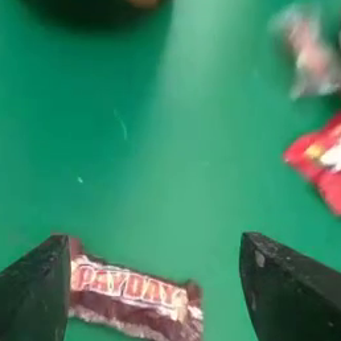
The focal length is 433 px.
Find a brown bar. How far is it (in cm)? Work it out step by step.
Position in the image: (134, 306)
Edges: (123, 331), (145, 274)
Size in the image = sqrt((145 - 123)**2 + (331 - 274)**2) = 61 px
Real size ~ 3.4 cm
Depth = focal length * real size / size in the image = 433 * 3.4 / 61 = 24.1 cm
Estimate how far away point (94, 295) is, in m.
0.236
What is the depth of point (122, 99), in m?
0.288
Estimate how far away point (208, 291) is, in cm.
24.9
